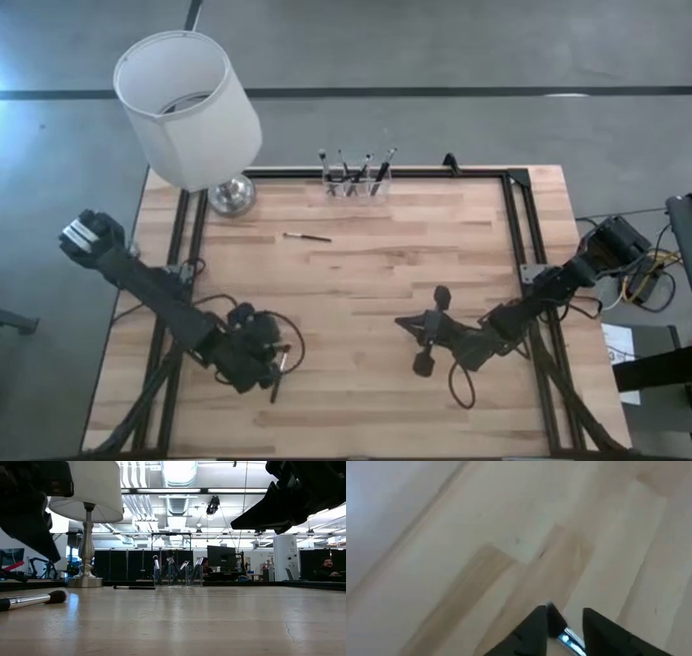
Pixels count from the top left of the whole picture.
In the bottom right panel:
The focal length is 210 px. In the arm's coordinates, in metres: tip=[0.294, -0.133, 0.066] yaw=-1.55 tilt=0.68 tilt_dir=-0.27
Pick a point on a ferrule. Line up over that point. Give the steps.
Ferrule: pixel (570, 642)
Going straight down, the gripper lands at: (543, 625)
Offset right in the picture ≈ 0.020 m
Offset up in the picture ≈ -0.013 m
Picture right, in the arm's axes = (cos(yaw), sin(yaw)) = (cos(-1.55), sin(-1.55)) = (0.021, -1.000)
Picture up, in the arm's axes = (-sin(yaw), cos(yaw)) = (1.000, 0.021)
Move = offset right * picture right + offset up * picture up = 0.020 * (0.021, -1.000) + (-0.013) * (1.000, 0.021) = (-0.013, -0.020) m
Goal = tip + move = (0.294, -0.133) + (-0.013, -0.020) = (0.281, -0.153) m
Length of the move = sqrt((-0.013)^2 + (-0.020)^2) = 0.024 m
Lined up to begin with (within 0.02 m)? 0.024 >= 0.02, so no
